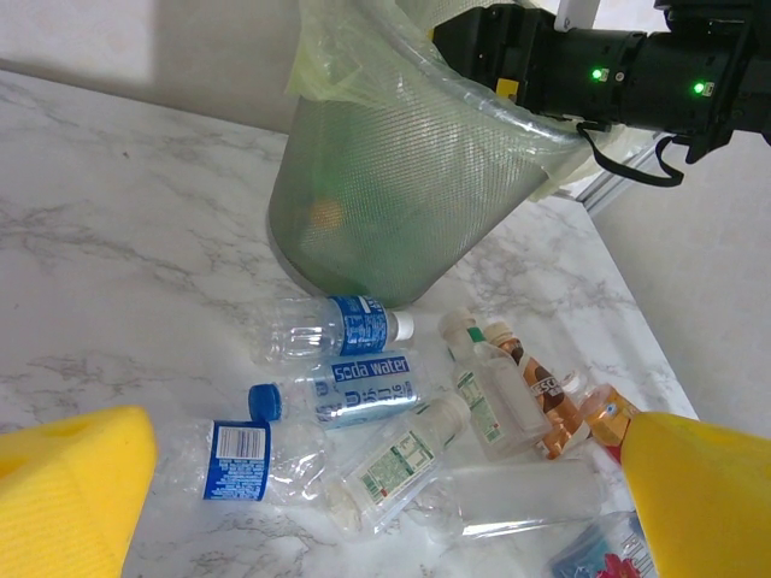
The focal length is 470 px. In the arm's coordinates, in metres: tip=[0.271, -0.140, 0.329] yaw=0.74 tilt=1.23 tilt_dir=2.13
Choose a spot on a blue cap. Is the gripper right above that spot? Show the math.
Blue cap: at (263, 396)
Spot straight below the gripper: below the picture
Gap right in the picture: about 0.025 m
Gap up in the picture: about 0.129 m
Picture right, in the arm's axes = (cos(yaw), sin(yaw)) = (cos(0.74), sin(0.74)) = (0.738, 0.674)
Picture up, in the arm's axes = (-sin(yaw), cos(yaw)) = (-0.674, 0.738)
Move = gap right * picture right + gap up * picture up = 0.025 * (0.738, 0.674) + 0.129 * (-0.674, 0.738) = (-0.068, 0.112) m
Goal = tip + move = (0.271, -0.140) + (-0.068, 0.112) = (0.203, -0.028) m
Length of the move = sqrt((-0.068)^2 + 0.112^2) = 0.131 m
Lined up (within 0.02 m)? 0.131 >= 0.02, so no
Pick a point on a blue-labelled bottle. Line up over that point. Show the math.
Blue-labelled bottle: at (309, 328)
Spot straight below the gripper: below the picture
Gap right in the picture: about 0.050 m
Gap up in the picture: about 0.190 m
Picture right, in the arm's axes = (cos(yaw), sin(yaw)) = (cos(0.74), sin(0.74)) = (0.738, 0.674)
Picture up, in the arm's axes = (-sin(yaw), cos(yaw)) = (-0.674, 0.738)
Move = gap right * picture right + gap up * picture up = 0.050 * (0.738, 0.674) + 0.190 * (-0.674, 0.738) = (-0.091, 0.174) m
Goal = tip + move = (0.271, -0.140) + (-0.091, 0.174) = (0.180, 0.034) m
Length of the move = sqrt((-0.091)^2 + 0.174^2) = 0.196 m
Already lined up (within 0.02 m)? 0.196 >= 0.02, so no
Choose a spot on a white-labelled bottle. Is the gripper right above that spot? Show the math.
White-labelled bottle: at (400, 458)
Spot straight below the gripper: below the picture
Gap right in the picture: about 0.140 m
Gap up in the picture: about 0.093 m
Picture right, in the arm's axes = (cos(yaw), sin(yaw)) = (cos(0.74), sin(0.74)) = (0.738, 0.674)
Picture up, in the arm's axes = (-sin(yaw), cos(yaw)) = (-0.674, 0.738)
Move = gap right * picture right + gap up * picture up = 0.140 * (0.738, 0.674) + 0.093 * (-0.674, 0.738) = (0.041, 0.163) m
Goal = tip + move = (0.271, -0.140) + (0.041, 0.163) = (0.312, 0.023) m
Length of the move = sqrt(0.041^2 + 0.163^2) = 0.168 m
Lined up (within 0.02 m)? 0.168 >= 0.02, so no
